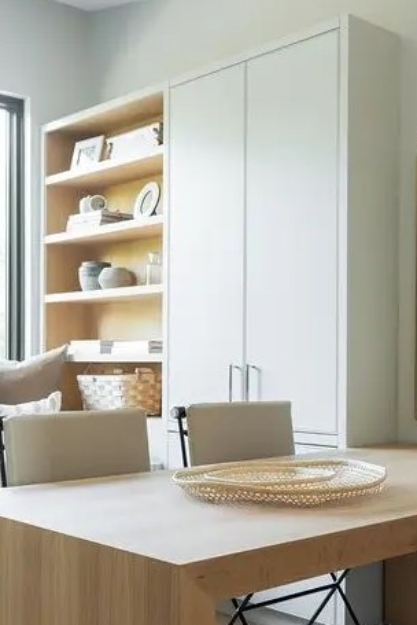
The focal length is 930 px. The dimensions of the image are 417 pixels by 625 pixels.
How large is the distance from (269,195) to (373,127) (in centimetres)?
47

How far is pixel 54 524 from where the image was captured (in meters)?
1.75

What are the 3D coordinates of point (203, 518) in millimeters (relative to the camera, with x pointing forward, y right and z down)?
(1818, -9, 400)

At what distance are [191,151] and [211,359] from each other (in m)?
0.88

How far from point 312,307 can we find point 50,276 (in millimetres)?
1904

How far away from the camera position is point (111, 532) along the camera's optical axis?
167 centimetres

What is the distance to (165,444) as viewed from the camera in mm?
3942

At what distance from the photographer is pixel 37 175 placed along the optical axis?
16.0 feet

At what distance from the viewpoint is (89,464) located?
239 centimetres

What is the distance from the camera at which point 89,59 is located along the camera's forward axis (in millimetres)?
5008

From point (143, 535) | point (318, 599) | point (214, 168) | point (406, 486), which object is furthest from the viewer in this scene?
point (214, 168)

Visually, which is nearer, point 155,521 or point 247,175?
point 155,521

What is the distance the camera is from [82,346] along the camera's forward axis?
178 inches

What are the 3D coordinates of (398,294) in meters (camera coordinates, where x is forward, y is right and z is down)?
(3.44, 0.71, -0.07)

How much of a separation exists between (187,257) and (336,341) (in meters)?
0.92

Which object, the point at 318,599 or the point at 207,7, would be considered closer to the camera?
the point at 318,599

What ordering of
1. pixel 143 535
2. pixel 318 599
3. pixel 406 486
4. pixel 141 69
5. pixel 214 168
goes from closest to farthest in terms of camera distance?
1. pixel 143 535
2. pixel 406 486
3. pixel 318 599
4. pixel 214 168
5. pixel 141 69

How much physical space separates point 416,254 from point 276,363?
65 cm

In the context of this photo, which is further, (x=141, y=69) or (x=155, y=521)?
(x=141, y=69)

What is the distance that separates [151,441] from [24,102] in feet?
6.40

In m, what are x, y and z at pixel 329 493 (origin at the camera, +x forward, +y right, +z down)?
(1.95, 0.26, 0.38)

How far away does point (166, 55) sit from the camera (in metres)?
4.52

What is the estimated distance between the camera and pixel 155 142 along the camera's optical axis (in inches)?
169
